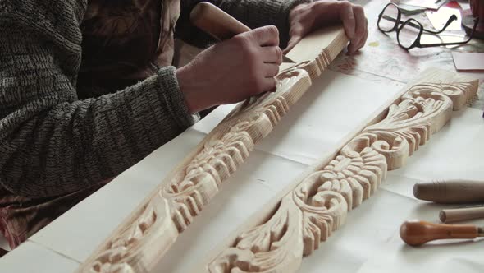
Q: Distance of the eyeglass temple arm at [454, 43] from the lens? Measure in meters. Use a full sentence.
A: Seen from the camera, the eyeglass temple arm at [454, 43] lies at a depth of 1.20 metres.
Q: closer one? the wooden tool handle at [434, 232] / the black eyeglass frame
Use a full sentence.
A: In this photo, of the wooden tool handle at [434, 232] and the black eyeglass frame, the one closer to the camera is the wooden tool handle.
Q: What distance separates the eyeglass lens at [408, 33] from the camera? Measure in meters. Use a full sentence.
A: From where the picture was taken, the eyeglass lens at [408, 33] is about 1.24 metres away.
